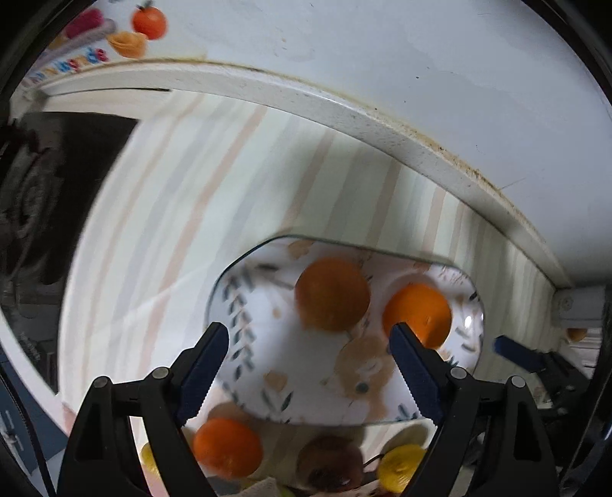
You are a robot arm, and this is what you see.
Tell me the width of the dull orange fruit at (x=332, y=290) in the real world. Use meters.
About 0.053 m.
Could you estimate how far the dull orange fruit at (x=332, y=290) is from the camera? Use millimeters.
Around 151 mm.
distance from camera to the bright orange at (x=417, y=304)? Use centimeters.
Roughly 16.6 cm.
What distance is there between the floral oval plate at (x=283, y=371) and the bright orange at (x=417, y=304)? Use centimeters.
About 12.5 cm.
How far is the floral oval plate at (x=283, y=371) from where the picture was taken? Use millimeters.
Its depth is about 189 mm.
